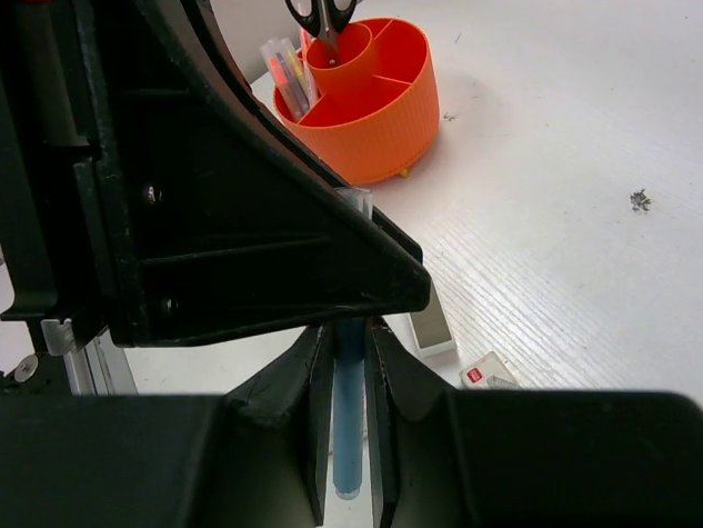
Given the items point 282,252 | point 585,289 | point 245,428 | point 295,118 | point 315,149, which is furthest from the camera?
point 295,118

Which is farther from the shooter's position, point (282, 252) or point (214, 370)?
point (214, 370)

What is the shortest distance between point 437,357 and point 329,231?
9.36 inches

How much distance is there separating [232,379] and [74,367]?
19.4cm

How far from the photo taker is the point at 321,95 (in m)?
0.39

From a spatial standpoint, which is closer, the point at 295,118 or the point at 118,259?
the point at 118,259

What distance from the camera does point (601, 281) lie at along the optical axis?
323 millimetres

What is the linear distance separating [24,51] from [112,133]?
0.02m

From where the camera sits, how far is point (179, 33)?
0.09m

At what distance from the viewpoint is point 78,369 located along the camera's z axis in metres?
0.45

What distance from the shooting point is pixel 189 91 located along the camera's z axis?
0.10 m

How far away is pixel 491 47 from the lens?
48.9 cm

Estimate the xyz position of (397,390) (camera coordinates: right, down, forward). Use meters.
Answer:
(0.008, 0.023, 0.081)

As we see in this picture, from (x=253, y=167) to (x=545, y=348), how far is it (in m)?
0.27

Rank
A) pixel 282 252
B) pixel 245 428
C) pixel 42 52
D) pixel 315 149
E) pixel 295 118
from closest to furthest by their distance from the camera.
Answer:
pixel 245 428, pixel 42 52, pixel 282 252, pixel 315 149, pixel 295 118

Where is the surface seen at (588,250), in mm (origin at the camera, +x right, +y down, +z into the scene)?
(183, -10, 338)

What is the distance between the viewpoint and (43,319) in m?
0.10

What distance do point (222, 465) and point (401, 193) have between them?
40.1 centimetres

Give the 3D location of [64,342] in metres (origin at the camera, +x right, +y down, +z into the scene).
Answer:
(-0.066, 0.018, 0.100)

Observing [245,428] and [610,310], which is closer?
[245,428]

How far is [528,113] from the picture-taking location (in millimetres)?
424

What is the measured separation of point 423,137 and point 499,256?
5.14 inches

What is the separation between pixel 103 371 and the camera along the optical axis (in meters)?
0.44
